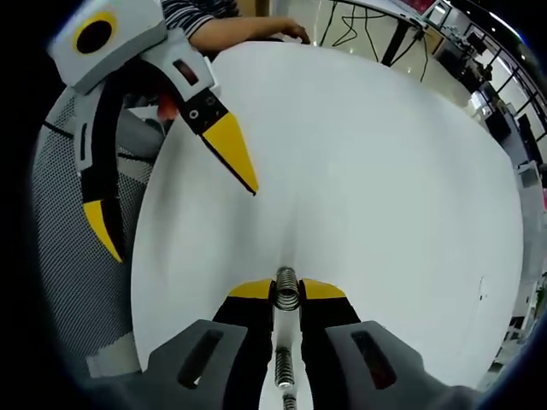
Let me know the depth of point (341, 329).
Point (341, 329) sits about 5.1 centimeters away.
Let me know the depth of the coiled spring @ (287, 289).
The coiled spring @ (287, 289) sits about 10.4 centimeters away.
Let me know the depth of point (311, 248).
Point (311, 248) sits about 16.6 centimeters away.
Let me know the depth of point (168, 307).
Point (168, 307) sits about 14.2 centimeters away.
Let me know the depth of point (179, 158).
Point (179, 158) sits about 18.9 centimeters away.
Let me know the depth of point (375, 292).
Point (375, 292) sits about 15.3 centimeters away.
